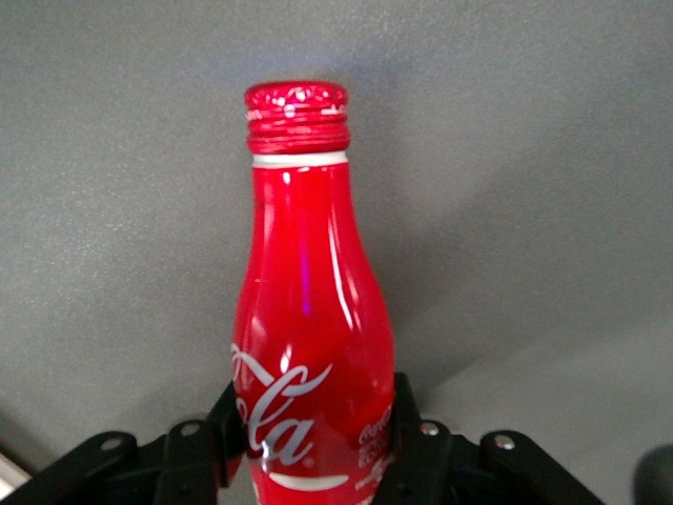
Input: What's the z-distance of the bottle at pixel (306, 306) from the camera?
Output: about 107mm
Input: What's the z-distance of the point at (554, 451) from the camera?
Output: about 172mm
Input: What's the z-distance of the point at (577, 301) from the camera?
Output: about 152mm
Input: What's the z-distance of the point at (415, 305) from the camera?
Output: about 152mm
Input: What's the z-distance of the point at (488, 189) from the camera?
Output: about 140mm
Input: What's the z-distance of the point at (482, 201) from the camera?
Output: about 141mm
